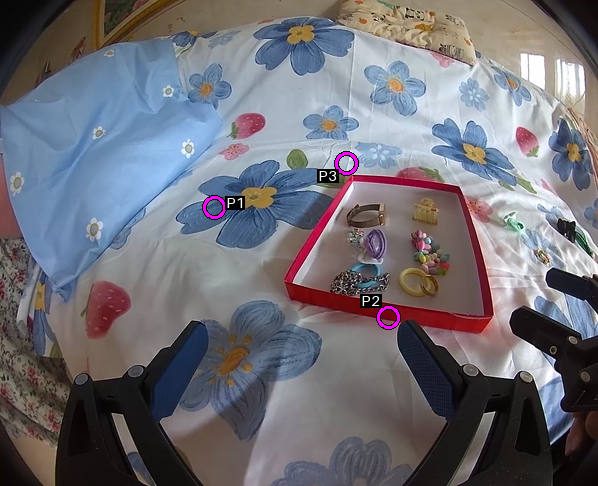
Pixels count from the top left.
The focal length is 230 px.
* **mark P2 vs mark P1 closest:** mark P2
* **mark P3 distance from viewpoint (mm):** 484
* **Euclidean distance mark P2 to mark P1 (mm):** 344
